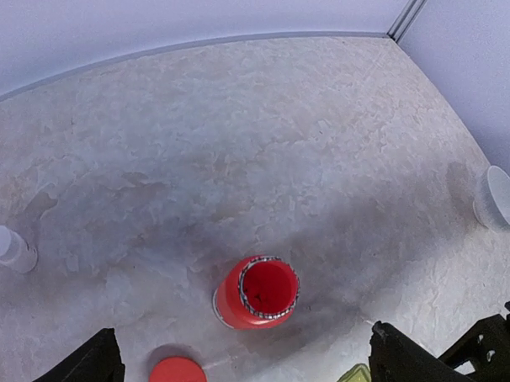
(1) If someone looks at a mirrored copy of this photo, which side, left or right, should they search for the small white bottle @ (x=7, y=246)? Answer in JSON.
Solution: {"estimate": "right"}
(2) Would the red cap @ (x=177, y=379) mostly fit inside a crop of the image's right half? Answer in JSON.
Solution: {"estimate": "no"}
(3) Sweeping your eyes across this photo in one direction, from which side, right or left, should you start so that the red cap @ (x=177, y=379) is seen before the small white bottle @ (x=7, y=246)? Answer in JSON.
Solution: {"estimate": "right"}
